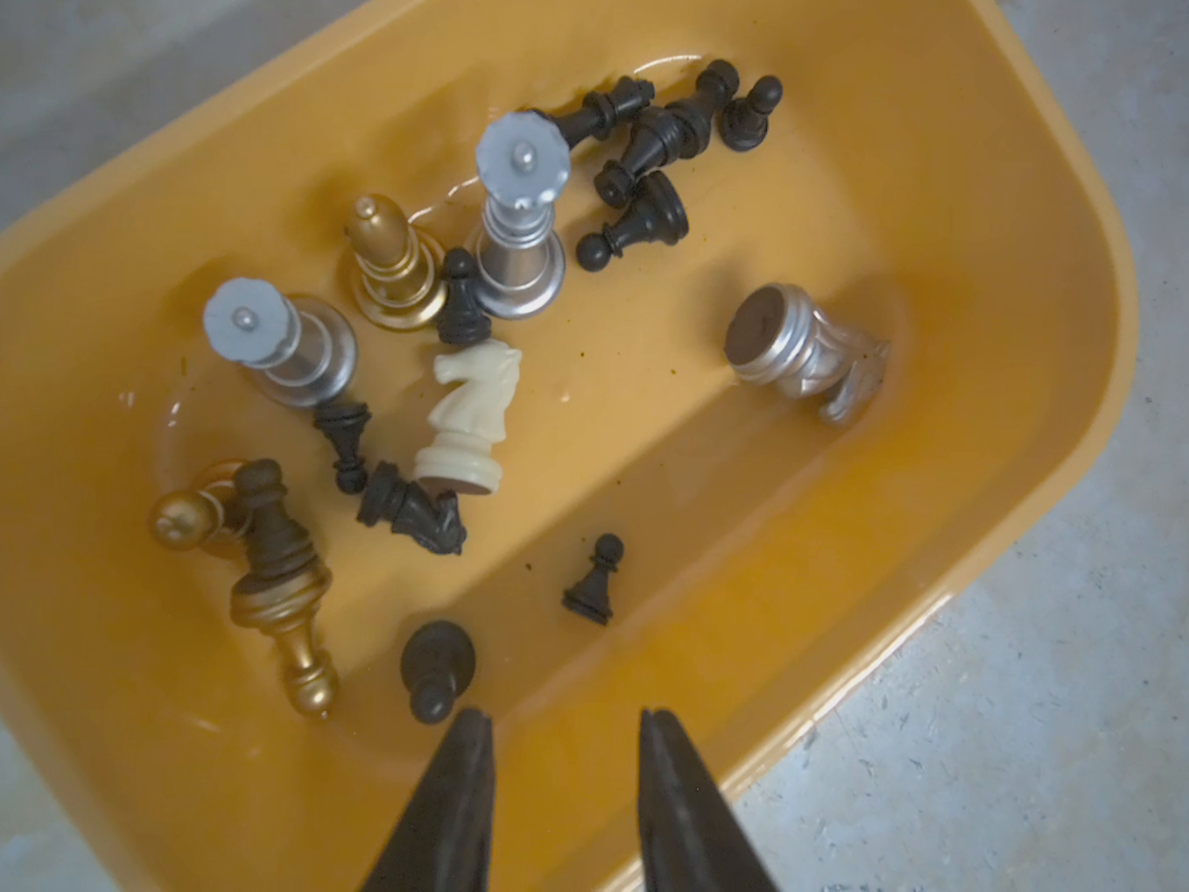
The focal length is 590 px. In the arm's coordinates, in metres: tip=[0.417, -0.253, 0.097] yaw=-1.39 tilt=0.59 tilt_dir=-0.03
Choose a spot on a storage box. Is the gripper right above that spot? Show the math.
Storage box: pixel (960, 115)
Going straight down, the gripper lands at: (508, 605)
Gap right in the image ≈ 0.109 m
Gap up in the image ≈ 0.119 m
Image right, in the arm's axes = (cos(yaw), sin(yaw)) = (cos(-1.39), sin(-1.39)) = (0.180, -0.984)
Image up, in the arm's axes = (-sin(yaw), cos(yaw)) = (0.984, 0.180)
Move = gap right · image right + gap up · image up = 0.109 · (0.180, -0.984) + 0.119 · (0.984, 0.180) = (0.137, -0.086) m
Goal = tip + move = (0.417, -0.253) + (0.137, -0.086) = (0.554, -0.339) m
Length of the move = √(0.137² + (-0.086)²) = 0.162 m
Lined up (within 0.02 m)? 0.162 ≥ 0.02, so no
